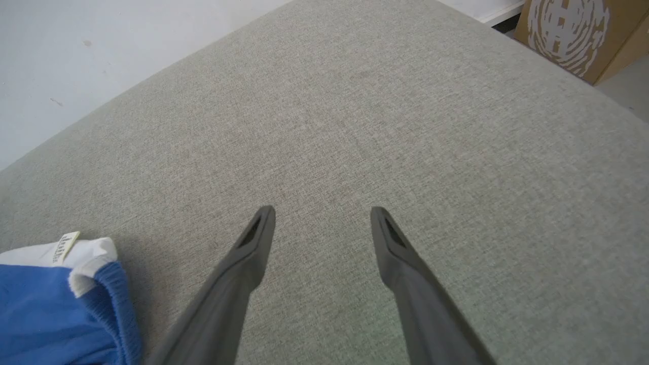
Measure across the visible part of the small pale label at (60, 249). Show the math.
Actual size: about 2.5 cm
Opposite edges: (53, 264), (71, 232)
Apparent size = sqrt((71 - 53)^2 + (264 - 232)^2) = 37 px
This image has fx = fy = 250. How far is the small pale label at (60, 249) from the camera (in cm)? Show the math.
Distance from the camera = focal length * actual size / apparent size = 250 * 2.5 / 37 = 16.9 cm
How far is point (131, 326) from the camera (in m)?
0.138
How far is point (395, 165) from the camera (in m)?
0.164
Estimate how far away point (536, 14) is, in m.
0.583
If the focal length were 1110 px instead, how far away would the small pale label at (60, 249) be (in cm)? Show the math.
Distance from the camera = focal length * actual size / apparent size = 1110 * 2.5 / 37 = 75.0 cm
